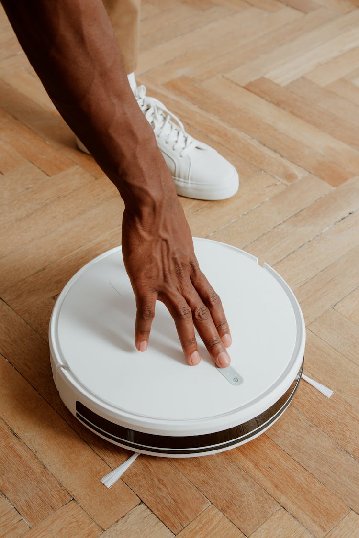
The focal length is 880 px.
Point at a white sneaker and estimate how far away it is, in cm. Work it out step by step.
Pixel: (187, 154)
Edges: (134, 93), (228, 196)
Size in the image = sqrt((228 - 134)^2 + (196 - 93)^2) = 139 px
Actual size ≈ 24.3 cm
Depth = focal length * actual size / size in the image = 880 * 24.3 / 139 = 153.8 cm
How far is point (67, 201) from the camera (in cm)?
150.3
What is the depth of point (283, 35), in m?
1.956
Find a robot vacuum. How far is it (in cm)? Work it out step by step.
Pixel: (163, 371)
Edges: (51, 363), (303, 354)
Size in the image = sqrt((303 - 51)^2 + (363 - 354)^2) = 252 px
Actual size ≈ 33.6 cm
Depth = focal length * actual size / size in the image = 880 * 33.6 / 252 = 117.3 cm
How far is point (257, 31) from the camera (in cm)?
196.5
